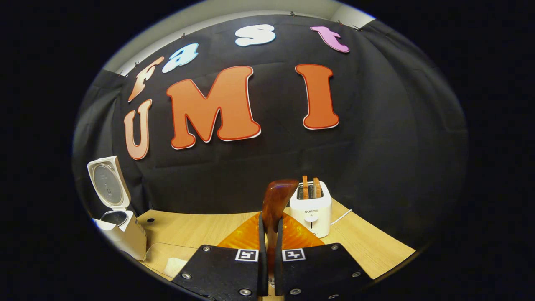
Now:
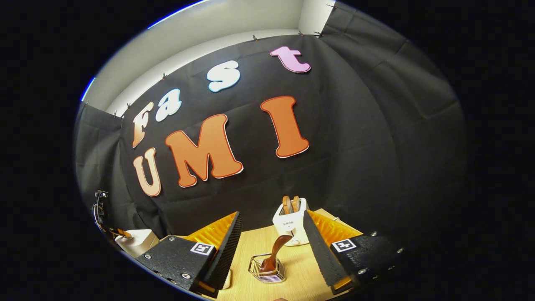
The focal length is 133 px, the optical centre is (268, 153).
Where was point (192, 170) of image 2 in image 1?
[193, 127]
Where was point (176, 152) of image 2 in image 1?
[177, 103]
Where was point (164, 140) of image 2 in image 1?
[166, 90]
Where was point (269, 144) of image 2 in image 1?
[297, 110]
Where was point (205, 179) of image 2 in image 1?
[206, 140]
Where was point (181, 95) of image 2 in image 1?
[199, 48]
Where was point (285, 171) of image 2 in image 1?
[307, 146]
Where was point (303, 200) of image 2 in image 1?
[322, 184]
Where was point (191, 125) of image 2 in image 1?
[204, 75]
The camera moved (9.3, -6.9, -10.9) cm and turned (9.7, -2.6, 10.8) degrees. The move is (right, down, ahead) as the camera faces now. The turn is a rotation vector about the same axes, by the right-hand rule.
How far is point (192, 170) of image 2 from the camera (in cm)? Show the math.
Same point in image 1: (193, 127)
Lens distortion: too large to triangulate
Estimated depth ~ 54.2 cm
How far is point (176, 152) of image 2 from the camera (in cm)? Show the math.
Same point in image 1: (177, 103)
Lens distortion: too large to triangulate
Estimated depth ~ 53.7 cm
